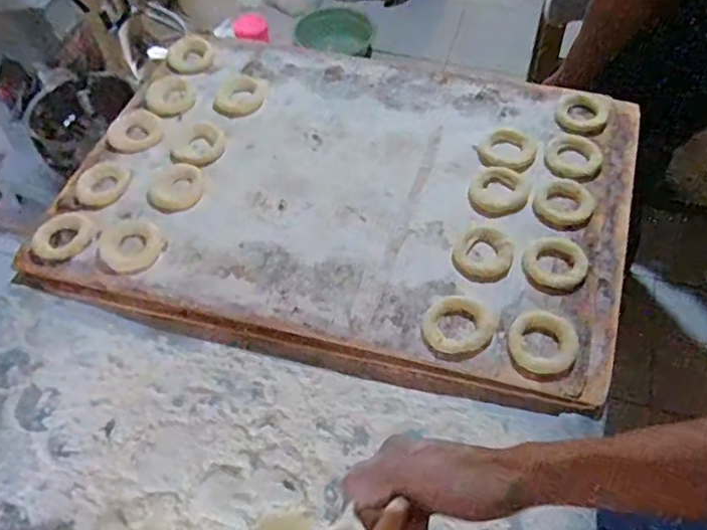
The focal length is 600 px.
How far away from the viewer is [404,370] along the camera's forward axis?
1.889 feet

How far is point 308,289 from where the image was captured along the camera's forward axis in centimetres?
61.3

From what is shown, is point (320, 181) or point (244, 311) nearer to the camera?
point (244, 311)

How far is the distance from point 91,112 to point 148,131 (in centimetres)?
113.8

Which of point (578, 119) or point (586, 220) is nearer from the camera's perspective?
point (586, 220)

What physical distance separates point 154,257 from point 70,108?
129.1cm

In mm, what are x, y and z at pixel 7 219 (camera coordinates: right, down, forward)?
(-1010, -132, 1873)

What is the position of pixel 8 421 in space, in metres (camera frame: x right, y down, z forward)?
(-0.317, 0.145, 0.587)

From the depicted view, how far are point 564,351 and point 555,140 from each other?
273 millimetres

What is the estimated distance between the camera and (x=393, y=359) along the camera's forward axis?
22.38 inches

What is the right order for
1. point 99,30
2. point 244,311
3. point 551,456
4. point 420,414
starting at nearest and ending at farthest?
point 551,456 < point 420,414 < point 244,311 < point 99,30

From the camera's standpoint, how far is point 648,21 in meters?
0.844

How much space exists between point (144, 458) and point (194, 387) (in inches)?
2.92

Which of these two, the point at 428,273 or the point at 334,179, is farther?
the point at 334,179

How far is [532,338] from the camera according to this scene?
555mm

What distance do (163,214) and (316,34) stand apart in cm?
169.3

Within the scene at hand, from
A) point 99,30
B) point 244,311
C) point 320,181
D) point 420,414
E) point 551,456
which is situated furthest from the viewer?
point 99,30

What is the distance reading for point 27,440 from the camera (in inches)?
22.71

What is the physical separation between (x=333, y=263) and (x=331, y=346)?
8.9 cm

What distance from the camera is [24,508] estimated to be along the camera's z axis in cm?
54.3

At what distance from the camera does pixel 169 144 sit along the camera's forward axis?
75.0cm

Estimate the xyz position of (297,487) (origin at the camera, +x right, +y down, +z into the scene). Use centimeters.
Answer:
(-4.8, 19.3, 52.7)

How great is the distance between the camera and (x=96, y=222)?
0.689 m
